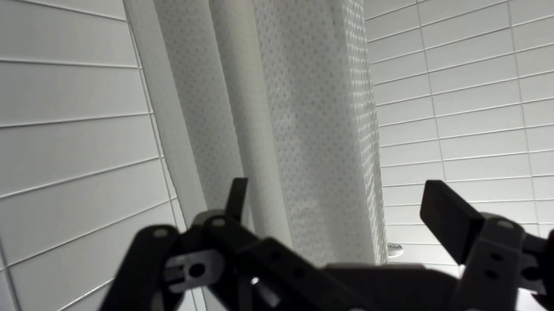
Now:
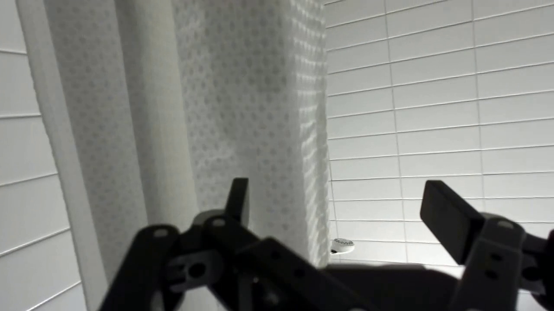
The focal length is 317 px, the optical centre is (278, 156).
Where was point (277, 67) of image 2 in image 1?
[351, 152]
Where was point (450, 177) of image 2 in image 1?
[498, 180]
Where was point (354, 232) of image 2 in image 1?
[402, 236]
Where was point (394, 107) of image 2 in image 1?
[435, 115]
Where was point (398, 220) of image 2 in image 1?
hidden
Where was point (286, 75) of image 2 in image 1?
[356, 156]
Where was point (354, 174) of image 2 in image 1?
[399, 181]
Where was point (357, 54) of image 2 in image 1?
[395, 66]
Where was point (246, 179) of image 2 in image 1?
on the gripper
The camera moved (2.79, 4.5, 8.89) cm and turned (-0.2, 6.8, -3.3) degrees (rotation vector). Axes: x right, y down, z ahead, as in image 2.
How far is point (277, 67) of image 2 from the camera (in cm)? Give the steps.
In image 1: (351, 152)
Lens distortion: small
Without the rotation = (351, 152) rotated by (0.2, -6.8, 3.3) degrees = (312, 154)
Parallax in y = 154 - 67 = 87 px
Pixels from centre = 154 - 156 = -2 px
Depth = (focal length * move down - pixels from centre * move ahead) / parallax = (317 * 4.5 - (-2) * 8.89) / 87 = (1426.5 - (-17.78)) / 87 = 1444.28 / 87 = 16.6 cm
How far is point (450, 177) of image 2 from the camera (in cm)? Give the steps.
In image 1: (498, 180)
Lens distortion: small
Without the rotation = (498, 180) rotated by (0.2, -6.8, 3.3) degrees = (445, 188)
Parallax in y = 188 - 177 = 11 px
Pixels from centre = 188 - 156 = 32 px
Depth = (focal length * move down - pixels from centre * move ahead) / parallax = (317 * 4.5 - 32 * 8.89) / 11 = (1426.5 - 284.48) / 11 = 1142.02 / 11 = 103.8 cm
